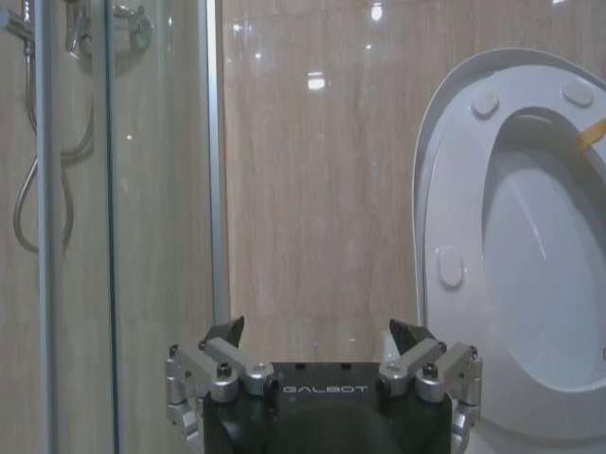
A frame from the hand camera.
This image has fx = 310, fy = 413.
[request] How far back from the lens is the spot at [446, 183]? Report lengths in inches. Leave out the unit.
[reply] 17.7
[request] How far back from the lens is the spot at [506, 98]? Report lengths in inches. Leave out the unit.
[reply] 18.6
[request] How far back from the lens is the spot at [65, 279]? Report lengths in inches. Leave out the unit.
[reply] 14.7
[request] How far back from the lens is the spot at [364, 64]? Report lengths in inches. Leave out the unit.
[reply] 31.0
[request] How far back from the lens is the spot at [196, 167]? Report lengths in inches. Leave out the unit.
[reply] 28.4
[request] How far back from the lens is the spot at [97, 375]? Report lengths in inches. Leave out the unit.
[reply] 15.8
